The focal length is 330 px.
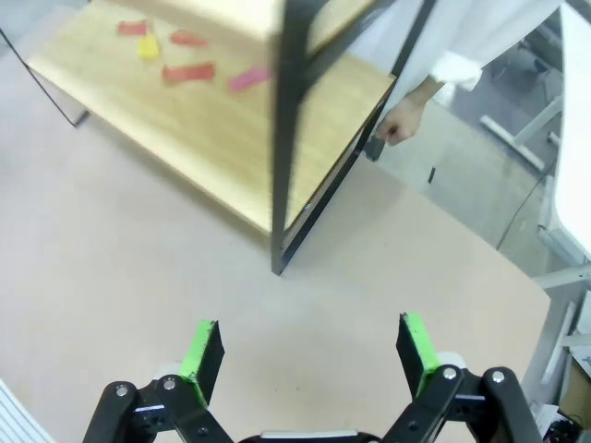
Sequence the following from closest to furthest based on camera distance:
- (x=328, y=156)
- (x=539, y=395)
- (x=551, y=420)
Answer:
(x=328, y=156) → (x=551, y=420) → (x=539, y=395)

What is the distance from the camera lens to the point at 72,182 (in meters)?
0.415

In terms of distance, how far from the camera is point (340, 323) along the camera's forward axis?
395 mm

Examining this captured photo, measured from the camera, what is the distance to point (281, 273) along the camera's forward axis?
0.406 m

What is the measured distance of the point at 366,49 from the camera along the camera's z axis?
15.17 inches

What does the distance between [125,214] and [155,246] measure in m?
0.067

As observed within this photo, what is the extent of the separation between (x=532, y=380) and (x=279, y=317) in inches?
60.21

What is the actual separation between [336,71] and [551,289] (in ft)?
5.492

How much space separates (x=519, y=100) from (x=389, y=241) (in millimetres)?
1879

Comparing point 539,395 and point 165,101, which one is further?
point 539,395

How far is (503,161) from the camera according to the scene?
1.454m

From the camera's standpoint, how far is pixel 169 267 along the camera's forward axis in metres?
0.397

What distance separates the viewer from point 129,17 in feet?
1.007

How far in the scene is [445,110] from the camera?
1499 mm

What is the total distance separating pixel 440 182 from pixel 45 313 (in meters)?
1.454

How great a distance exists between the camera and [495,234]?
1333 mm

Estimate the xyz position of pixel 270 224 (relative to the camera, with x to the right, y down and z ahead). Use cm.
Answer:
(-2.0, -0.3, 25.2)

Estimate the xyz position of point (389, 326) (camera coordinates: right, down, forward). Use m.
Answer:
(0.118, 0.123, 0.398)

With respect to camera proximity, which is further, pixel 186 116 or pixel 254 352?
pixel 254 352

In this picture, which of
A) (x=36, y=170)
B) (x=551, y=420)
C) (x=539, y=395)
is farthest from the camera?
(x=539, y=395)

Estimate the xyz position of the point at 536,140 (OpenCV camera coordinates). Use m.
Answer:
(1.428, -0.528, 1.570)

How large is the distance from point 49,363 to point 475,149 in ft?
5.742

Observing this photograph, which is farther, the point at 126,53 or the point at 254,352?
the point at 254,352
